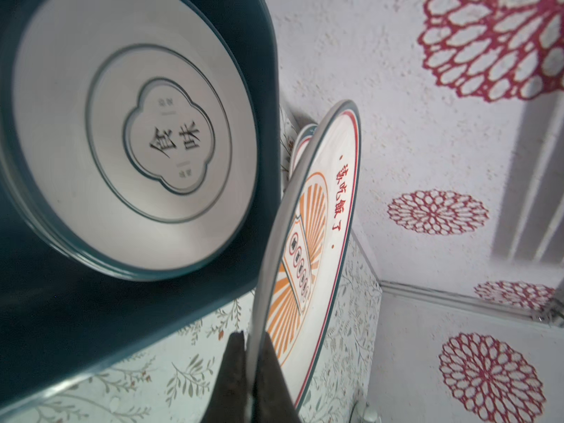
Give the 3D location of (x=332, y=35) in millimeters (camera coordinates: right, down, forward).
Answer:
(62, -210, 310)

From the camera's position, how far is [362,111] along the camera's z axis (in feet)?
1.293

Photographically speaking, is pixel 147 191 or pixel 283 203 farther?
pixel 147 191

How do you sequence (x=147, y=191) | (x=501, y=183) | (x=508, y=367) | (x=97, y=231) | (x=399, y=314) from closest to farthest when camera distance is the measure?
(x=97, y=231)
(x=147, y=191)
(x=501, y=183)
(x=508, y=367)
(x=399, y=314)

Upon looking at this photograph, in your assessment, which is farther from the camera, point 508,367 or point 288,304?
point 508,367

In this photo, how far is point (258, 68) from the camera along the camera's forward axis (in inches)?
8.85

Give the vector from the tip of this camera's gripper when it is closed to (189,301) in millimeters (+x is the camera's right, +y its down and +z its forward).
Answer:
(-53, 11, 71)

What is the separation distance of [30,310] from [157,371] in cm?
12.1

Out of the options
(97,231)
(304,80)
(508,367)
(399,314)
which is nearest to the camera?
(97,231)

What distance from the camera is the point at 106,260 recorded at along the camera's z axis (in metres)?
0.121

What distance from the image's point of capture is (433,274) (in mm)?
807

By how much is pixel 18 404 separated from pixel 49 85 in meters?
0.132

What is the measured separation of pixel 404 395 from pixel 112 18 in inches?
41.56

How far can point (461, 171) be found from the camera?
1.455 ft

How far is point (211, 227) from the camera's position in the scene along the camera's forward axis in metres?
0.190

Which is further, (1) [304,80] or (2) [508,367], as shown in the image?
(2) [508,367]

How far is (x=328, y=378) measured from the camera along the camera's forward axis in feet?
1.746

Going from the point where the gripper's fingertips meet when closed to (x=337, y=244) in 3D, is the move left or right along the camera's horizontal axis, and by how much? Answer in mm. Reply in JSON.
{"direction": "right", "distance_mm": 63}

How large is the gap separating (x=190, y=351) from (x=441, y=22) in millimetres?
422

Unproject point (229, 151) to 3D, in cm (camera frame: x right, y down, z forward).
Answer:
(-4.9, -5.1, 21.1)

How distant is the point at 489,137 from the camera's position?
379 mm

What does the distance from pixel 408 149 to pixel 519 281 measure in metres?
0.507

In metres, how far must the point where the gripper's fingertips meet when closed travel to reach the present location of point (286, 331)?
0.079

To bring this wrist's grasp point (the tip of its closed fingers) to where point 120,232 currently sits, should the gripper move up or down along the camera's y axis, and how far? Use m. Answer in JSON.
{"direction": "up", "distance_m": 0.038}

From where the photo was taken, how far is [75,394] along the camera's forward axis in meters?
0.153

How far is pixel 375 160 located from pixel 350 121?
0.362m

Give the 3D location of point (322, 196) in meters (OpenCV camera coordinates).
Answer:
(0.027, -0.010, 0.172)
